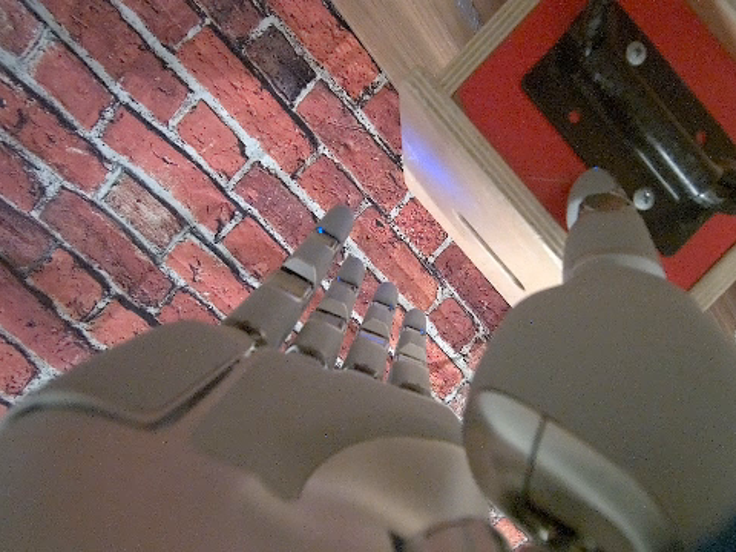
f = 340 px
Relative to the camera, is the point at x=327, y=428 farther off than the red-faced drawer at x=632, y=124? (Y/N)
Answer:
N
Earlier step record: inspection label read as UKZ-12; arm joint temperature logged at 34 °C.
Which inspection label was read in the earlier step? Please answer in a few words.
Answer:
Label UKZ-12
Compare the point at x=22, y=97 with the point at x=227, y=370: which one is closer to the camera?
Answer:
Looks like the point at x=227, y=370.
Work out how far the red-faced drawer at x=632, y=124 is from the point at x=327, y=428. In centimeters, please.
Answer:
Around 13 centimetres, point to point.
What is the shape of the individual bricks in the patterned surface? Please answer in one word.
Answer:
Rectangular
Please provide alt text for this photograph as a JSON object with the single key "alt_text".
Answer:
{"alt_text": "A robotic hand with extended fingers in front of a brick-patterned surface, beside a wooden object with a red panel and a black metal fitting."}
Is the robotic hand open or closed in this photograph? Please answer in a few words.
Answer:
The hand is open.
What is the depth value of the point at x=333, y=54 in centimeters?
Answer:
Estimated at 48 centimetres.
